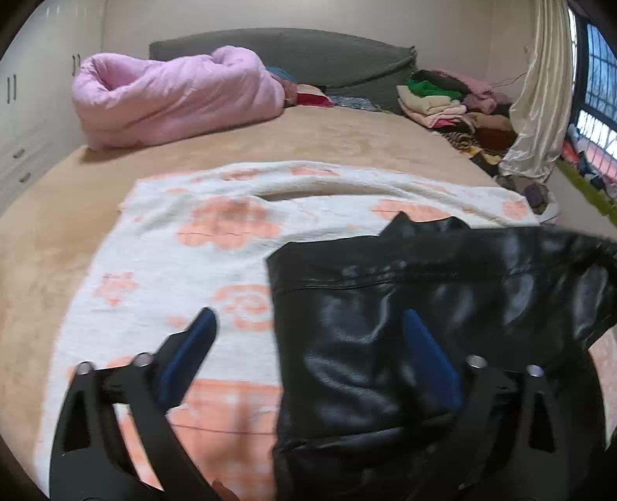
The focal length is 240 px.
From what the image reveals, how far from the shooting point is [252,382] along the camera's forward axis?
17.1cm

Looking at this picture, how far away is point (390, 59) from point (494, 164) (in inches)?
43.54

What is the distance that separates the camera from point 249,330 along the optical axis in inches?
8.16

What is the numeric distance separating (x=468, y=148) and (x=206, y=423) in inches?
68.50

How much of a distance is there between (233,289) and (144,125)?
0.72m

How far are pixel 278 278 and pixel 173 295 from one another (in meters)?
0.12

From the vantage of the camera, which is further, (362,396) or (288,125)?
(288,125)

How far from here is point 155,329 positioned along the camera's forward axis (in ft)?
0.62

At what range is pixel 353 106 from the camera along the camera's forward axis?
1.42m

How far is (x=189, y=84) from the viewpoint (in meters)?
0.54

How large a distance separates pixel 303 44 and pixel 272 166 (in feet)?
5.23

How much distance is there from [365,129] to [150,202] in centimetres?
86.2

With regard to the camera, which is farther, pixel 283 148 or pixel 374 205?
pixel 283 148

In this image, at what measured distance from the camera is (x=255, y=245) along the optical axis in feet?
0.96

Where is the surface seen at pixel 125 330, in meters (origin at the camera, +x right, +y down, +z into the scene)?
(-0.183, 0.081, 0.180)

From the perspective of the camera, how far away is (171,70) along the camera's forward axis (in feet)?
1.65

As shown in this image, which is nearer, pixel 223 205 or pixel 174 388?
pixel 174 388

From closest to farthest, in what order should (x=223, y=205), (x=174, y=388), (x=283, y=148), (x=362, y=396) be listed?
(x=174, y=388) < (x=362, y=396) < (x=223, y=205) < (x=283, y=148)

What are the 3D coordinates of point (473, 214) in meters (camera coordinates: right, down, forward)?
(0.361, -0.077, 0.433)

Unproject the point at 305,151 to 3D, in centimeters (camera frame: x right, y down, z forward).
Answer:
(-0.7, -26.0, 59.5)

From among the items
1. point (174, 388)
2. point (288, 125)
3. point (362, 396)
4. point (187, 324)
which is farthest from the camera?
point (288, 125)

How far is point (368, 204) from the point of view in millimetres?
399

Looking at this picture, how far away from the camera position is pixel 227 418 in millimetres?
144
